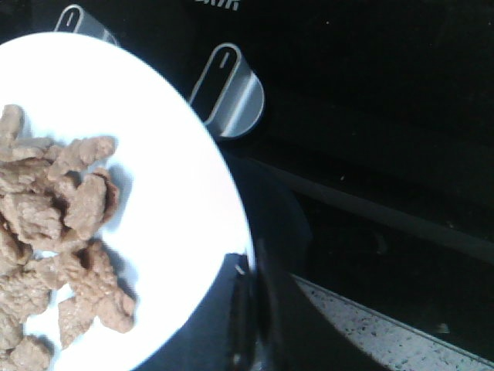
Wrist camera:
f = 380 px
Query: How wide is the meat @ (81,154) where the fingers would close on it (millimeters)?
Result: 12
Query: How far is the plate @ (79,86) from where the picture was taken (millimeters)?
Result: 143
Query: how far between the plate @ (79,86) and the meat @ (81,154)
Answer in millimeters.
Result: 25
